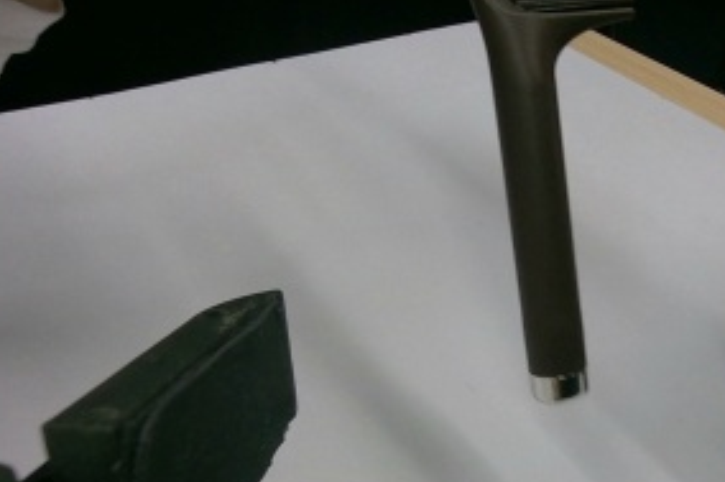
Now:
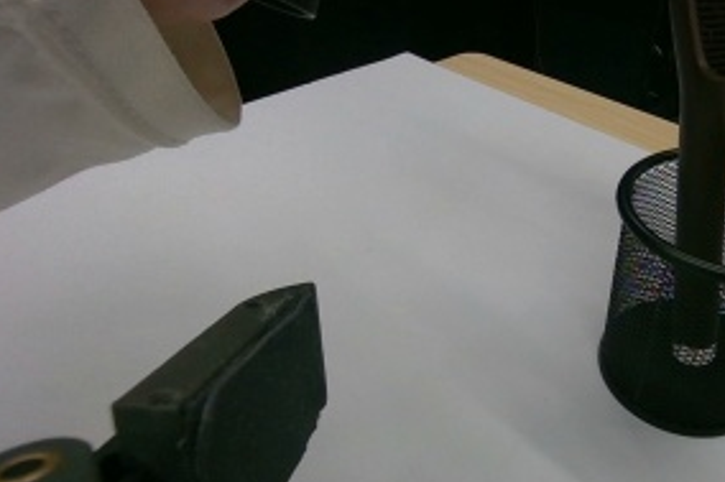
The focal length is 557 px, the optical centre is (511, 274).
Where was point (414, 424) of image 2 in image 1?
[539, 427]
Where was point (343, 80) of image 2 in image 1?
[446, 37]
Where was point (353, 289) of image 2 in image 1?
[466, 266]
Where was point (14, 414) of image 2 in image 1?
[116, 352]
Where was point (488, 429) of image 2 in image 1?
[619, 445]
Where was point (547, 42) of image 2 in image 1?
[625, 23]
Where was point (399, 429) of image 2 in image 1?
[523, 431]
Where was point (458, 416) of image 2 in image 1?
[586, 426]
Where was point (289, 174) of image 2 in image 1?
[394, 131]
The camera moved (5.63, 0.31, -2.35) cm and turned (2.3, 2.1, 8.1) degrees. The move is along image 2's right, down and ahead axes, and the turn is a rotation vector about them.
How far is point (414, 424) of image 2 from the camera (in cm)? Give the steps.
Match in image 1: (539, 427)
Lens distortion: small
Corrected for the turn = (539, 427) rotated by (-2.3, -2.1, -8.1) degrees = (542, 447)
Disparity in x = 542 − 414 = 128 px
Pixels from centre = 542 − 511 = 31 px
Depth = (focal length × move right − pixels from centre × move ahead) / disparity = (557 × 5.63 − 31 × (-2.35)) / 128 = (3135.91 − (-72.85)) / 128 = 3208.76 / 128 = 25.1 cm
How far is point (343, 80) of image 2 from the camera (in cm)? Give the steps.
Match in image 1: (446, 37)
Lens distortion: small
Corrected for the turn = (446, 37) rotated by (-2.3, -2.1, -8.1) degrees = (396, 74)
Disparity in x = 396 − 343 = 53 px
Pixels from centre = 396 − 511 = -115 px
Depth = (focal length × move right − pixels from centre × move ahead) / disparity = (557 × 5.63 − (-115) × (-2.35)) / 53 = (3135.91 − 270.25) / 53 = 2865.66 / 53 = 54.1 cm
